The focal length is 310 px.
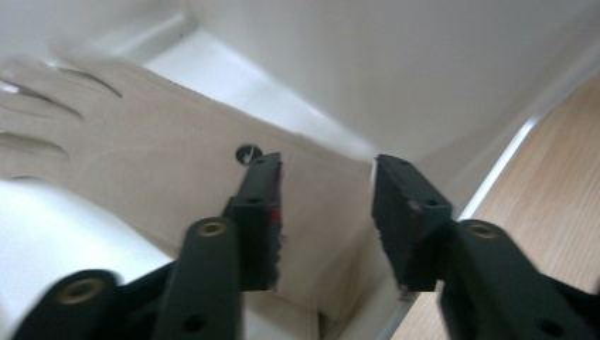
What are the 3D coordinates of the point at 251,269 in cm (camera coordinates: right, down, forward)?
(-1.2, 2.5, 7.8)

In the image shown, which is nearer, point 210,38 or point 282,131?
point 282,131

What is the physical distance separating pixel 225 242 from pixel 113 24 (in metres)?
0.252

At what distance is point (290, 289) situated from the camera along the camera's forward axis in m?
0.163

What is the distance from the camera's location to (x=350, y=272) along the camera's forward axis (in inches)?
6.56

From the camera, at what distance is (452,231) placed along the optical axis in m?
0.073

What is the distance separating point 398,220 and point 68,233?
17.5cm

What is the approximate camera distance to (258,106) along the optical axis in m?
0.221

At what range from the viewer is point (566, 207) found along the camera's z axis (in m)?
0.186

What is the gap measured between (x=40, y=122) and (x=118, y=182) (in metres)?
0.065

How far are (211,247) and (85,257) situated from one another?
0.139 m

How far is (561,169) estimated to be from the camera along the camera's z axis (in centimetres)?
20.0

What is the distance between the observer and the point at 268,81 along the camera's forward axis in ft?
0.762

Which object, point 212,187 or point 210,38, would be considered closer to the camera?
point 212,187

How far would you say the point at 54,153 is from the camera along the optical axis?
0.180 m

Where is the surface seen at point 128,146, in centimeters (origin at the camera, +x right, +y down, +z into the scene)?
(-10.4, -1.4, 18.6)

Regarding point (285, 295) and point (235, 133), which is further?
point (235, 133)

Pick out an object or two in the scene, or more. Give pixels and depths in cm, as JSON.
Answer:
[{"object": "glove", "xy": [143, 162], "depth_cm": 18.2}]
